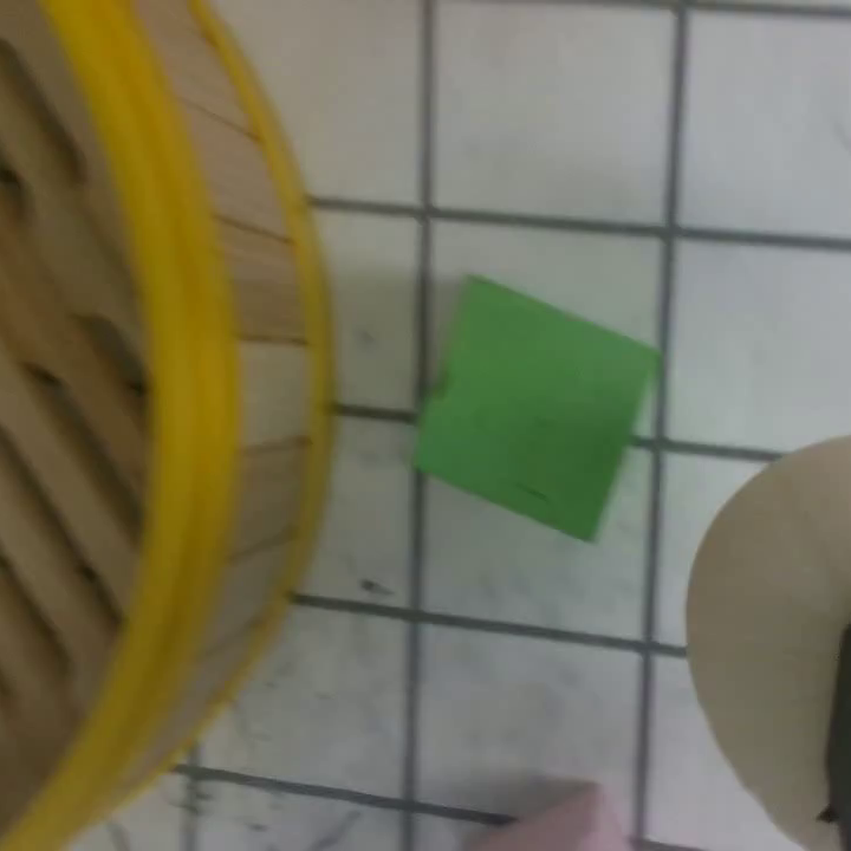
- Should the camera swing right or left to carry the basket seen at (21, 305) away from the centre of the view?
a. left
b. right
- b.
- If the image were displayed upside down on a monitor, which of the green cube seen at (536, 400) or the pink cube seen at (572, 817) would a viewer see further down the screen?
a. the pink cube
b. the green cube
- b.
